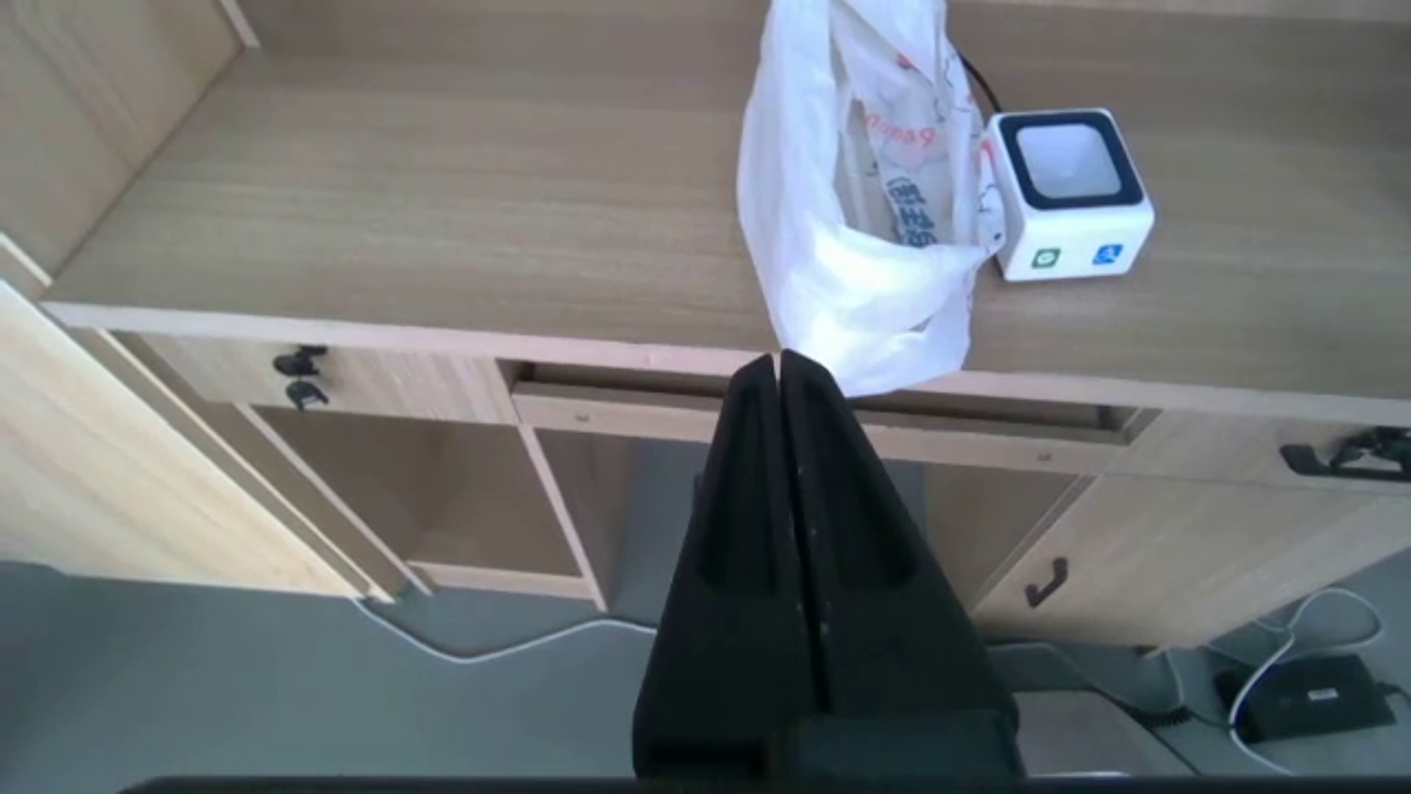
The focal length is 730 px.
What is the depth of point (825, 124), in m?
0.434
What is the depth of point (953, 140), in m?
0.567
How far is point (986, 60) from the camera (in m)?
0.707
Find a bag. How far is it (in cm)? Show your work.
Pixel: (865, 190)
Endpoints: (737, 198), (999, 198)
Size in pixels = 999 − 737 = 262 px
True size ≈ 18.8 cm
Distance from the camera = focal length × true size ÷ size in pixels = 730 × 18.8 ÷ 262 = 52.4 cm
